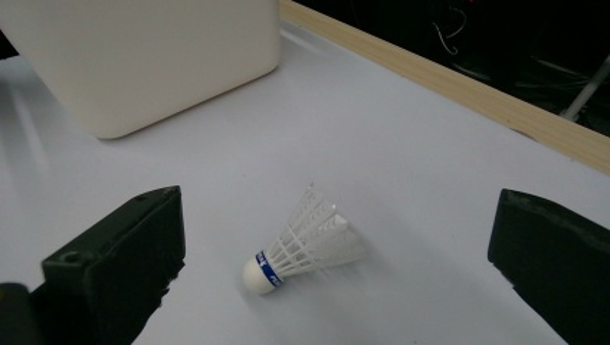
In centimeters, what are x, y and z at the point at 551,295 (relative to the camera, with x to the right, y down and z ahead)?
(5.6, 2.8, 7.0)

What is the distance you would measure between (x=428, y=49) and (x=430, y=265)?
1.409 meters

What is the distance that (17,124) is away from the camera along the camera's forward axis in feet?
1.154

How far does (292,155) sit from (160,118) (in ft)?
0.497

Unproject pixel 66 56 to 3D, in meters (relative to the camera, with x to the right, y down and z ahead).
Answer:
(-0.190, -0.093, 0.249)

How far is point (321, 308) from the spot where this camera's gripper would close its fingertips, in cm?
12.8

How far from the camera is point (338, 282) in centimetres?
22.0

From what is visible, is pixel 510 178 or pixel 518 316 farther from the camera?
pixel 510 178

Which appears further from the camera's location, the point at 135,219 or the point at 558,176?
the point at 558,176

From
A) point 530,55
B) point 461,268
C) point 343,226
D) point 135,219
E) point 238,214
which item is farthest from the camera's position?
point 530,55

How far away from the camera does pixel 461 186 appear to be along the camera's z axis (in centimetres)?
27.3

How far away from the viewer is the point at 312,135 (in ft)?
1.059

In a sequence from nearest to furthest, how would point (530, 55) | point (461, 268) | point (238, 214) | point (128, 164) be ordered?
1. point (461, 268)
2. point (238, 214)
3. point (128, 164)
4. point (530, 55)

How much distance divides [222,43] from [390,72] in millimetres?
206

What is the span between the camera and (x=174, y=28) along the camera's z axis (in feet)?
0.937

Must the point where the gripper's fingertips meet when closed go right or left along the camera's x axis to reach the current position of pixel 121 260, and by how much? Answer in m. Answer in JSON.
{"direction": "left", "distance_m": 0.046}

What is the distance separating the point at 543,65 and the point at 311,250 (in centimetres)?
158.6

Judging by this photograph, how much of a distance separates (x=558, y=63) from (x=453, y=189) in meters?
1.406

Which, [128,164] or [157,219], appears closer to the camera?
[157,219]

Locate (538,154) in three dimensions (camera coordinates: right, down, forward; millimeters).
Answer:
(222, -17, 294)

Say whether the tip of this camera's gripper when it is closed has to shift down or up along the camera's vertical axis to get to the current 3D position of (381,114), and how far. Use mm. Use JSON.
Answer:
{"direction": "up", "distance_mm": 70}

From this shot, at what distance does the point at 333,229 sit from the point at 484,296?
0.383ft

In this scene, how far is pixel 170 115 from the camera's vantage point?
352 mm

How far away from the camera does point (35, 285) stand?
0.227m

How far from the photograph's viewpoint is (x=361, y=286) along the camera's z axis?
21.8 cm

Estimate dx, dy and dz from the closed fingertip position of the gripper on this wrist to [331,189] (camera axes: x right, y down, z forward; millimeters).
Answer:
(15, 8, 164)

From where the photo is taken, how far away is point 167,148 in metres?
0.317
